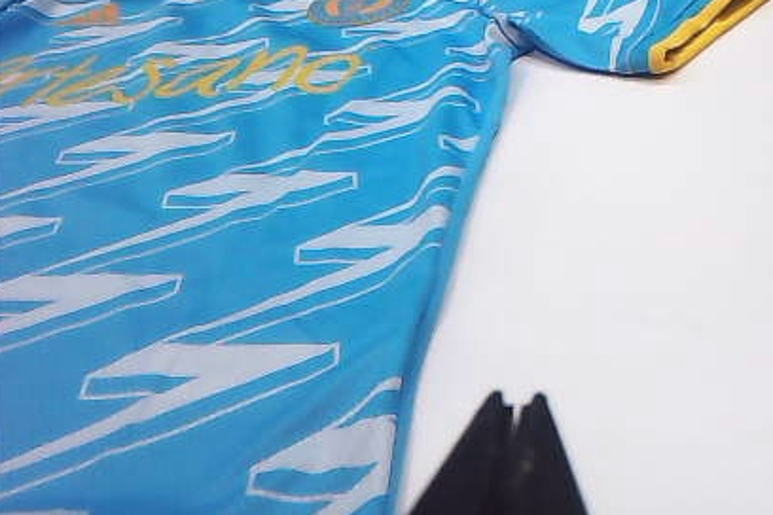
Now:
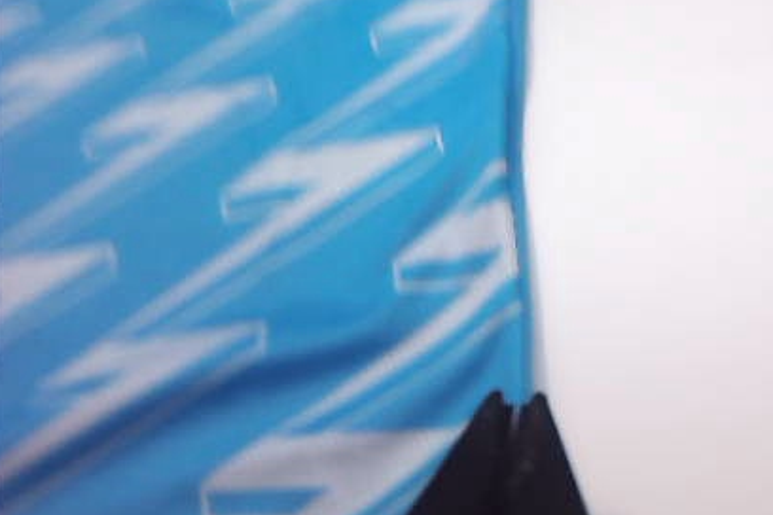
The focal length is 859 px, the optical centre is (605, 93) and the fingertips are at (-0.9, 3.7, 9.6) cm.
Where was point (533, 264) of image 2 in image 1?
[402, 485]
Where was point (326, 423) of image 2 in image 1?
out of view
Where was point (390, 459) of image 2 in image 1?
out of view
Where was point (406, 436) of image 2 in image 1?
out of view
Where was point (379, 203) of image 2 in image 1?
[252, 403]
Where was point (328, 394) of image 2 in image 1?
out of view
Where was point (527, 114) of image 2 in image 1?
[433, 341]
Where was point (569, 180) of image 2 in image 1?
[461, 408]
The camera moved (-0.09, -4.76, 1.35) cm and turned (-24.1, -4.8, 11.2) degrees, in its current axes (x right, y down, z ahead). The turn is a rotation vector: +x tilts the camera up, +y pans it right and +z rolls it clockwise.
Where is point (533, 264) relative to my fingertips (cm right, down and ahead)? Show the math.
Same point in image 1: (402, 485)
Lens distortion: small
With the camera's turn undone = (402, 485) rotated by (24.1, 4.8, -11.2) degrees = (531, 120)
Disparity in y = 120 - 264 = -144 px
Pixels from centre = 120 - 93 = 27 px
Depth = (focal length * move down - pixels from centre * move ahead) / disparity = (859 * (-4.76) - 27 * 1.35) / (-144) = (-4088.84 - 36.45) / (-144) = -4125.29 / (-144) = 28.6 cm
Right of the camera = (x - centre x) * depth / focal length = (533 - 605) * 28.6 / 859 = -2.4 cm
Down from the camera = (y - centre y) * depth / focal length = (264 - 93) * 28.6 / 859 = 5.7 cm
From the fingertips = (right, down, depth) - fingertips = (-2.4, 5.7, 28.6) - (-0.9, 3.7, 9.6) = (-1.5, 2.0, 19.0) cm
If I closed now, would that point be between the fingertips? no
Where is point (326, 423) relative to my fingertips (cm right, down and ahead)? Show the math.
Same point in image 1: out of view, so can't triangulate
Depth by eye ≈ 27.6 cm
Right of the camera = (x - centre x) * depth / focal length = (326 - 605) * 27.6 / 859 = -9.0 cm
Down from the camera = (y - centre y) * depth / focal length = (423 - 93) * 27.6 / 859 = 10.6 cm
From the fingertips = (right, down, depth) - fingertips = (-9.0, 10.6, 27.6) - (-0.9, 3.7, 9.6) = (-8.1, 6.9, 18.0) cm
If I closed now, would that point be between the fingertips? no
